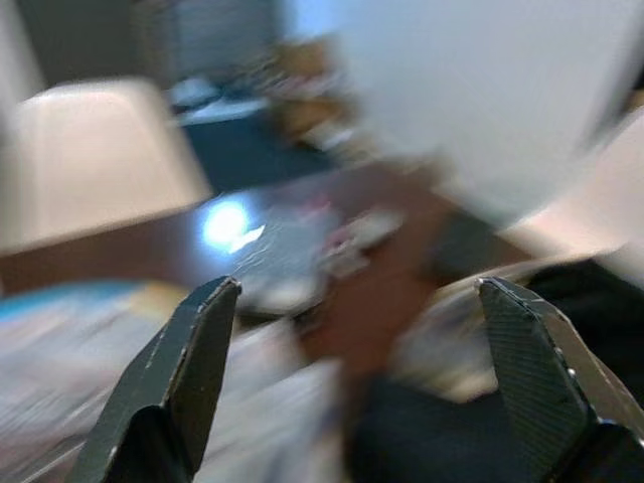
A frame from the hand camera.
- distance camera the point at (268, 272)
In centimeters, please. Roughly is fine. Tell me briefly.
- From where the picture was taken, the point at (268, 272) is about 42 cm away.
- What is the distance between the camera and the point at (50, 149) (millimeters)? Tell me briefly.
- The camera sees the point at (50, 149) at a depth of 851 mm.
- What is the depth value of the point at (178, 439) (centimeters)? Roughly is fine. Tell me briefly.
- In this image, the depth of the point at (178, 439) is roughly 7 cm.
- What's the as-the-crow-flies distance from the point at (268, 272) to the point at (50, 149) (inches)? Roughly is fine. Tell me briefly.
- The real-world distance between the point at (268, 272) and the point at (50, 149) is approximately 28 in.
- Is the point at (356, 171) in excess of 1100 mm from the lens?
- no
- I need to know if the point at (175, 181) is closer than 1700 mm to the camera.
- yes
